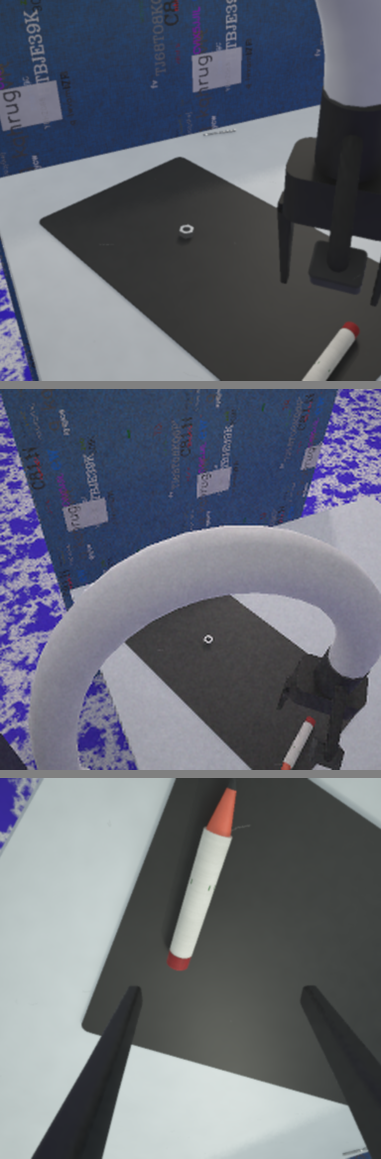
**Question:** distance from the spot at pixel x=64, y=830 to the marker seen at x=202, y=880 (meters)?
**Answer:** 0.085 m.

**Question:** Which one is closer up, the spot at pixel x=333, y=855 or the spot at pixel x=246, y=1014?
**Answer:** The spot at pixel x=333, y=855.

**Question:** Please determine whether the spot at pixel x=37, y=1134 is closer to the camera than the marker seen at x=202, y=880.
**Answer:** No.

**Question:** Q: distance between the spot at pixel x=246, y=1014 and the spot at pixel x=37, y=1134 (meters)?
**Answer:** 0.358 m.

